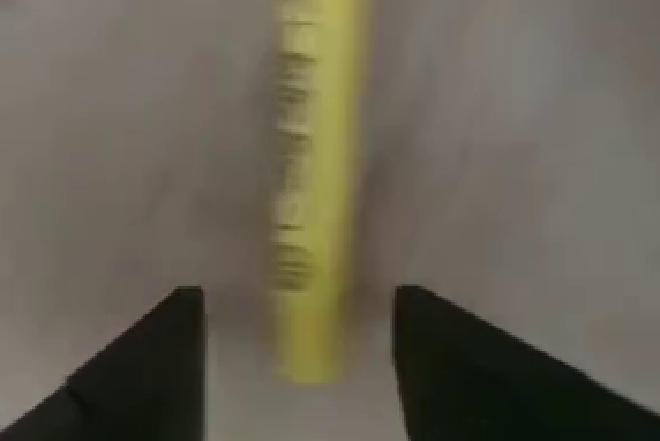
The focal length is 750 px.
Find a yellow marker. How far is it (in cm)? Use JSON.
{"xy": [319, 61], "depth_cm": 9.2}
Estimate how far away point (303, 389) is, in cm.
10.9
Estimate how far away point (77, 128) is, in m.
0.097
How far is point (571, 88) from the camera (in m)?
0.103
